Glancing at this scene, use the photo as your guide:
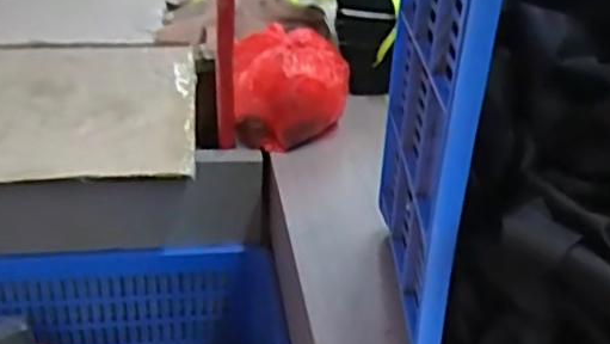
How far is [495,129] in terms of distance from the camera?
47.6 cm

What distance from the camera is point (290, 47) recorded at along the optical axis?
3.199 ft

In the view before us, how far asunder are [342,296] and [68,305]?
0.46m

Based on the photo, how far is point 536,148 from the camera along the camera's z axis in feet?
1.60

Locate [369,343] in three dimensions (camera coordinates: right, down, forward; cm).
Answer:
(5.8, 15.5, 64.3)

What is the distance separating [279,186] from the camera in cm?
90.1

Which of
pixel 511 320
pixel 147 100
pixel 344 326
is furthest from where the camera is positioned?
pixel 147 100

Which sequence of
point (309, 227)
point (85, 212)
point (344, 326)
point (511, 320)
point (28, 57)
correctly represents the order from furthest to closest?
point (28, 57) > point (85, 212) > point (309, 227) > point (344, 326) > point (511, 320)

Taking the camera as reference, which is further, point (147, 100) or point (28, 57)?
point (28, 57)

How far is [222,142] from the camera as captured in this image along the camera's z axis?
3.183ft

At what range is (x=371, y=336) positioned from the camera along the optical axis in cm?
65.0

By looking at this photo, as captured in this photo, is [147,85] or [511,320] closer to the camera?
[511,320]

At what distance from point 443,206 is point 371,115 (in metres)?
0.65

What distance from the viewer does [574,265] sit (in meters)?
0.40

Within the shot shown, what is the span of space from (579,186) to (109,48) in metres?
0.92

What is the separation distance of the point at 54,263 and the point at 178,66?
377mm

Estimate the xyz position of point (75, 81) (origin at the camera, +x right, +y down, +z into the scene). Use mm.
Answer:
(-347, -136, 1090)

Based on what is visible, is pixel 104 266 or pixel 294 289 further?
pixel 104 266

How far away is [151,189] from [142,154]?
0.201ft

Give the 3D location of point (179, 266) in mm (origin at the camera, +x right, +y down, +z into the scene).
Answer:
(-171, 130, 976)

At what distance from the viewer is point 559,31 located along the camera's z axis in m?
0.48

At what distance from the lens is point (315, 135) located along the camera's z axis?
3.269ft

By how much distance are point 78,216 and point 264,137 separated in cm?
26.1
